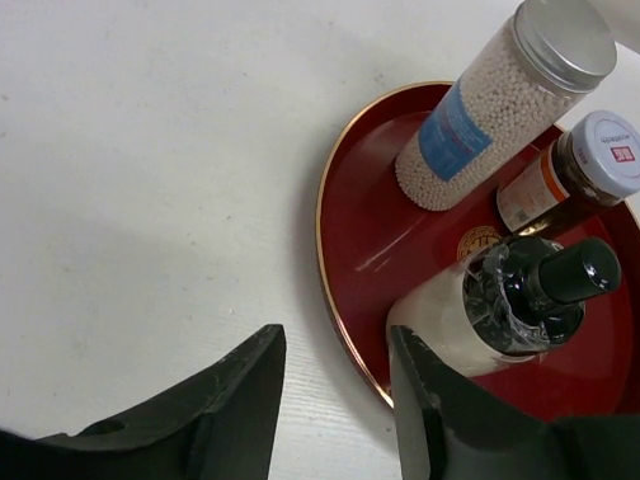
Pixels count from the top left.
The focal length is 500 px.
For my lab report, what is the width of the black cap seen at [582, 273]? For the black cap seen at [582, 273], the width is 2.2 cm.
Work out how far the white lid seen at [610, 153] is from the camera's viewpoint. The depth of the white lid seen at [610, 153] is 31.7 cm.
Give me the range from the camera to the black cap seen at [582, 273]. The camera is separated from the black cap seen at [582, 273] by 20.4 cm.
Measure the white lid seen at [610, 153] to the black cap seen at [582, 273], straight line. The white lid seen at [610, 153] and the black cap seen at [582, 273] sit about 15.6 cm from each other.
